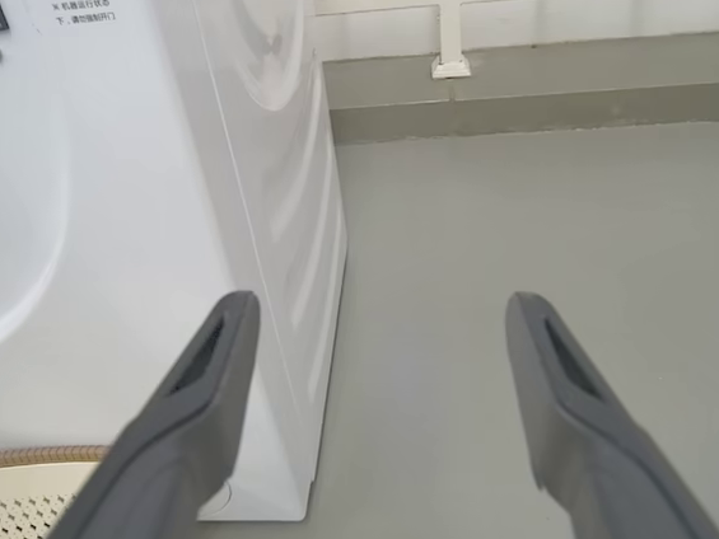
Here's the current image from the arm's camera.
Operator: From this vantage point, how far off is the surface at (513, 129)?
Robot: 1111 mm
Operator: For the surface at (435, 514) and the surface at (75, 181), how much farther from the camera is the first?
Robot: 216 mm
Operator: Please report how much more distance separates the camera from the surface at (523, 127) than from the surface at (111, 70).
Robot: 801 mm
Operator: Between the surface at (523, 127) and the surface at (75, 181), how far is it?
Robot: 904 mm
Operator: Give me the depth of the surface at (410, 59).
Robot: 1261 mm
